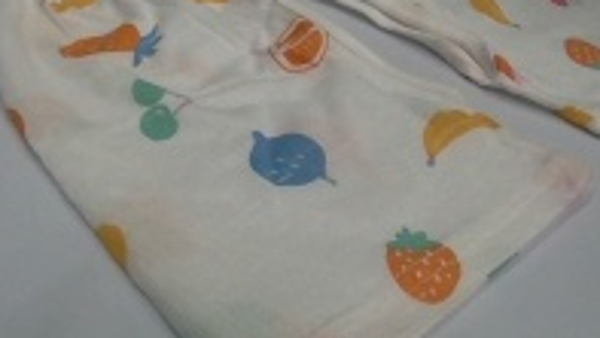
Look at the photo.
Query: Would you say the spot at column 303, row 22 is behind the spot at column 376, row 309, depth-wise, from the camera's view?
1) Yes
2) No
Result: 1
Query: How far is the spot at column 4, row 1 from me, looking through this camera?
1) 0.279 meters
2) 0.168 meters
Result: 1
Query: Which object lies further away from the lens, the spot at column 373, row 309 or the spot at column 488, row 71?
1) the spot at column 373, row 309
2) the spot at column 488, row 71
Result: 2
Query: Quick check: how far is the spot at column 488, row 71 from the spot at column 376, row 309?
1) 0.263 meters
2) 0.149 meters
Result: 2
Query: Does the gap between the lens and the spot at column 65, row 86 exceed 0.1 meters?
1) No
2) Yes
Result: 2
